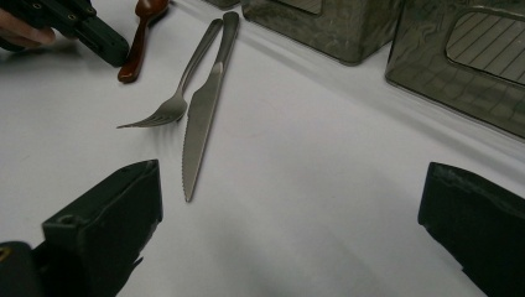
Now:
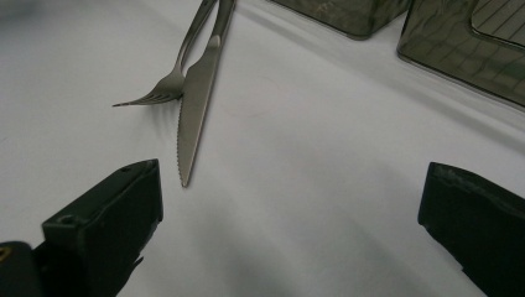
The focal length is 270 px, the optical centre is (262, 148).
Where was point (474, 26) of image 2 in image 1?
[451, 57]
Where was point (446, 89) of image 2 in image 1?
[430, 112]
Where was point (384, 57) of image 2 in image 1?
[373, 81]
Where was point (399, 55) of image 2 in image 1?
[387, 79]
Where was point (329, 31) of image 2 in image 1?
[324, 58]
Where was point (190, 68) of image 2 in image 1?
[195, 93]
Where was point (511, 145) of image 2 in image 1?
[489, 163]
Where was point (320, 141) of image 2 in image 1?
[313, 160]
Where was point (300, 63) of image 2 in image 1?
[296, 88]
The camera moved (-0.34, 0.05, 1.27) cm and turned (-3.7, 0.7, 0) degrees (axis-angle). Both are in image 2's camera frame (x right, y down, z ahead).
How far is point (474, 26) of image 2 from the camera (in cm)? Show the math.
Same point in image 1: (451, 57)
Lens distortion: small
Corrected for the turn = (451, 57) rotated by (3.7, -0.7, 0) degrees = (451, 38)
Disparity in x = 451 − 474 = -23 px
Pixels from centre = 451 − 262 = 189 px
Depth = (focal length × move right − pixels from centre × move ahead) / disparity = (270 × (-0.34) − 189 × 1.27) / (-23) = (-91.8 − 240.03) / (-23) = -331.83 / (-23) = 14.4 cm
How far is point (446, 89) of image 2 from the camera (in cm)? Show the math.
Same point in image 1: (430, 112)
Lens distortion: small
Corrected for the turn = (430, 112) rotated by (3.7, -0.7, 0) degrees = (427, 94)
Disparity in x = 427 − 446 = -19 px
Pixels from centre = 427 − 262 = 165 px
Depth = (focal length × move right − pixels from centre × move ahead) / disparity = (270 × (-0.34) − 165 × 1.27) / (-19) = (-91.8 − 209.55) / (-19) = -301.35 / (-19) = 15.9 cm
